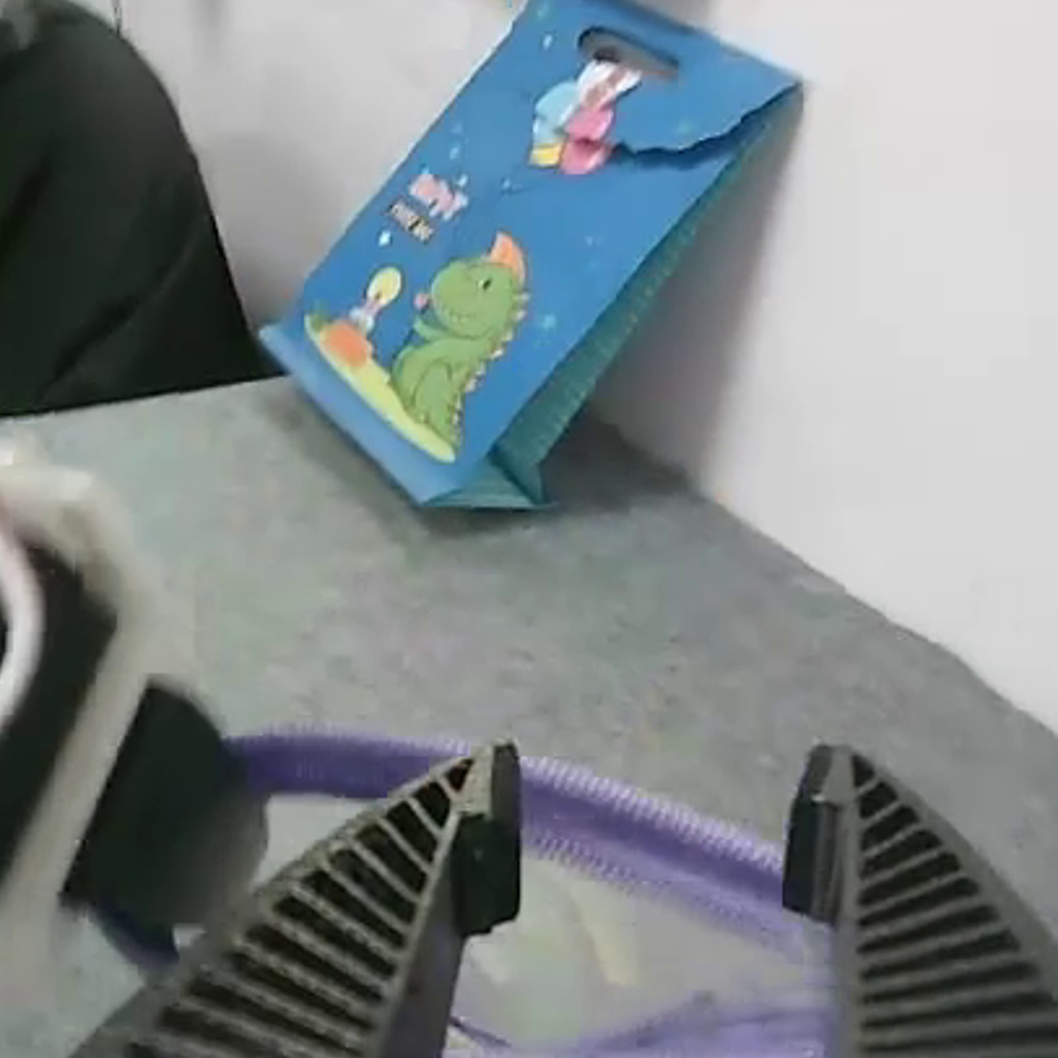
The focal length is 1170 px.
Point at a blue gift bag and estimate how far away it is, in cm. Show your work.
Position in the image: (531, 237)
Endpoints: (375, 457), (659, 13)
Apparent size = √((659 − 375)² + (457 − 13)²) = 527 px
Actual size ≈ 25.9 cm
Depth = focal length × actual size / apparent size = 1170 × 25.9 / 527 = 57.5 cm
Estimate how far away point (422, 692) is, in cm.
43.8
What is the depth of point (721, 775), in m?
0.423
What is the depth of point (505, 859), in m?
0.120
